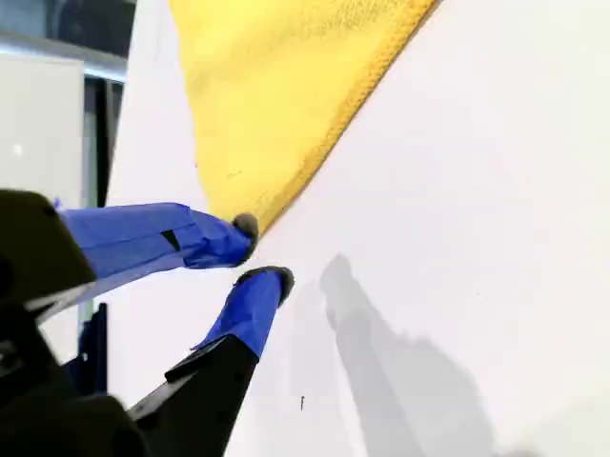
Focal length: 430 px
How far apart, point to point, are the towel at (277, 86) and point (477, 26) (inches)? A rough figure will do. -> 3 in.
Report the point-to-point distance between point (276, 93) and point (556, 436). Answer in inches. A rough figure will do. -> 6 in.
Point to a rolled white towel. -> Not in view.
I want to know how far point (420, 387) is from point (582, 158). Answer in inches. A rough figure will do. -> 3 in.
